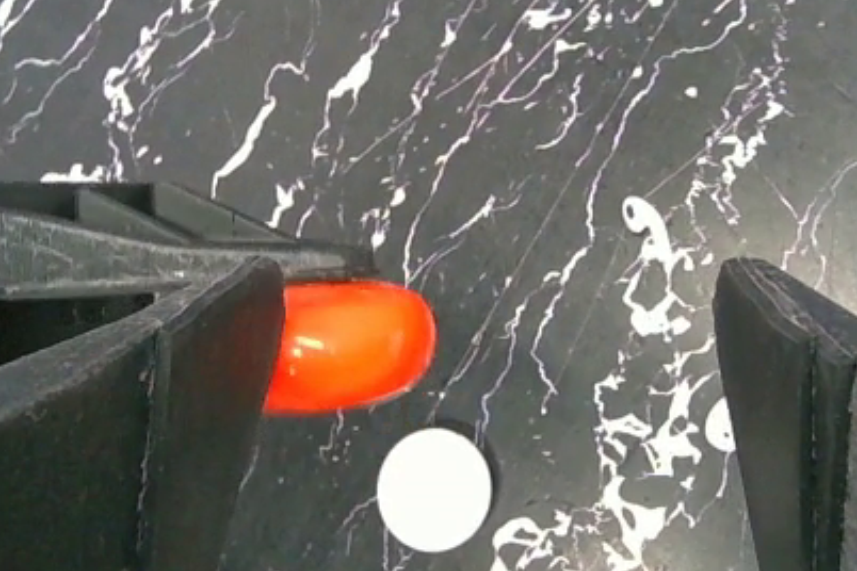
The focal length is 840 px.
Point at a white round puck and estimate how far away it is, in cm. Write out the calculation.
Pixel: (435, 486)
Endpoints: (391, 534), (483, 442)
Span in the image = sqrt((483 - 391)^2 + (534 - 442)^2) = 130 px
True span ≈ 5.3 cm
Distance from the camera = focal length * true span / span in the image = 840 * 5.3 / 130 = 34.2 cm
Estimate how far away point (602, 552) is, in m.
0.346
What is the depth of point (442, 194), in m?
0.399
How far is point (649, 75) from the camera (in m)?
0.385
